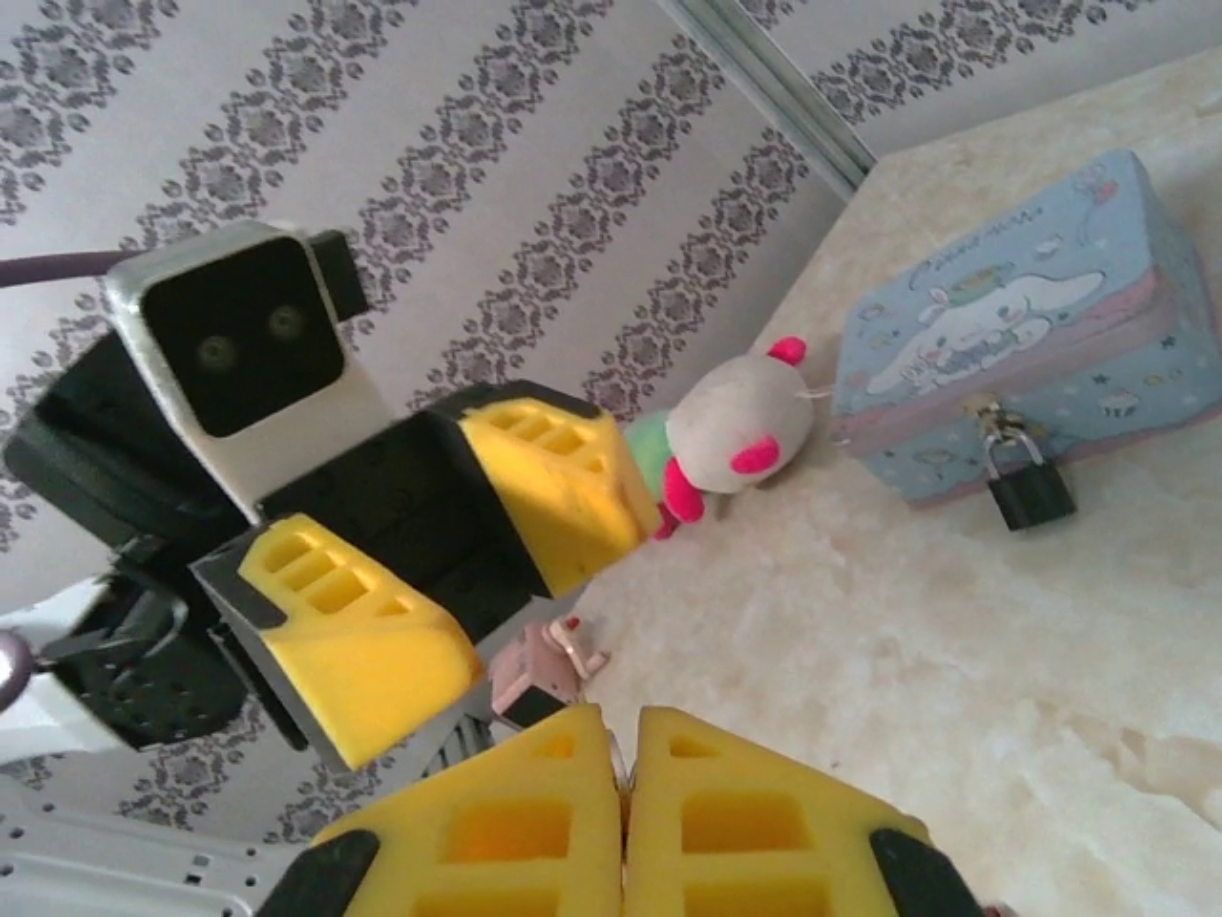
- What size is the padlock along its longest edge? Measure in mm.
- Approximately 51 mm.
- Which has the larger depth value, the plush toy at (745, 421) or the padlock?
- The plush toy.
